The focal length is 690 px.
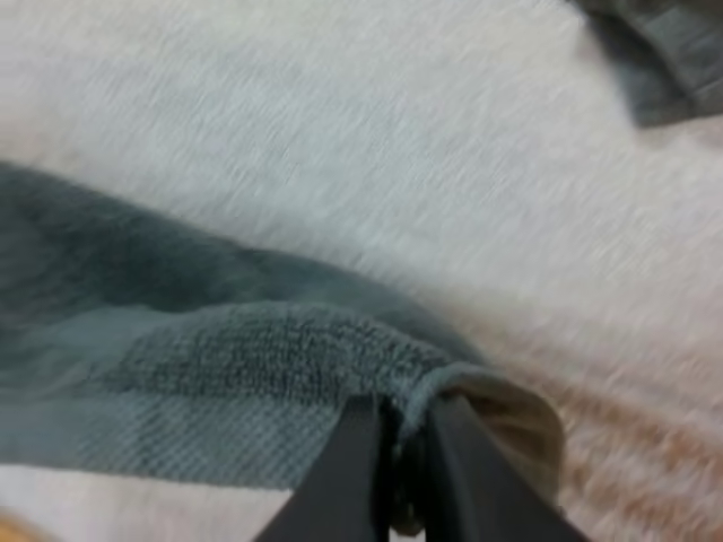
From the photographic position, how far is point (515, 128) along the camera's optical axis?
0.448m

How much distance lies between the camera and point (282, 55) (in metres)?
0.509

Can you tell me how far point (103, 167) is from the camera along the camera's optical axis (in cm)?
51.4

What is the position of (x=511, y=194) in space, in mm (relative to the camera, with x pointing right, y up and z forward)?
(89, 55, 435)

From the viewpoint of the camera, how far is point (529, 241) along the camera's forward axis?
1.387ft

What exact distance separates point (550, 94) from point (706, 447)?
0.233 metres

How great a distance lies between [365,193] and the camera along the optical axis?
18.07 inches

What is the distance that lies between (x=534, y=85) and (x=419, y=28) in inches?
3.72

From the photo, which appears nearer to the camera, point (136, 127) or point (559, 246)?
point (559, 246)

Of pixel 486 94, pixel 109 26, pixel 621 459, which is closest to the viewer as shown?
pixel 621 459

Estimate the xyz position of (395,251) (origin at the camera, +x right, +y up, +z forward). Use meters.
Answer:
(0.017, 0.020, 0.441)

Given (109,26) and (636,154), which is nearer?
(636,154)

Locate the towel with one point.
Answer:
(226, 373)

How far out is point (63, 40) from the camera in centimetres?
56.1

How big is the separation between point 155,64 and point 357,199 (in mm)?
206

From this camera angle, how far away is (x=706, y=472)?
1.191 ft

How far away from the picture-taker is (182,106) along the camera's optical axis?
0.515 m

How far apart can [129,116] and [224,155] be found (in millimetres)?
89
